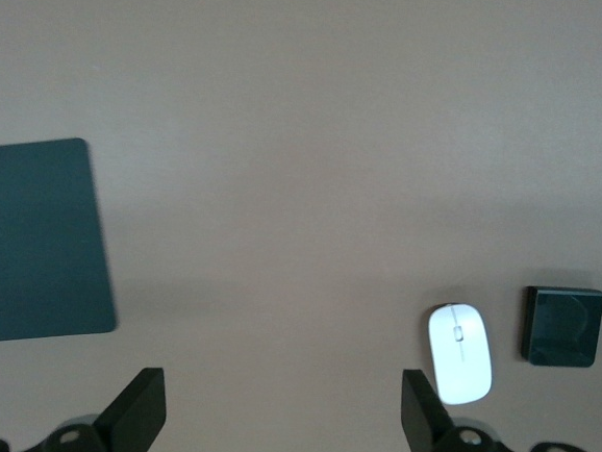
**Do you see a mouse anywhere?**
yes

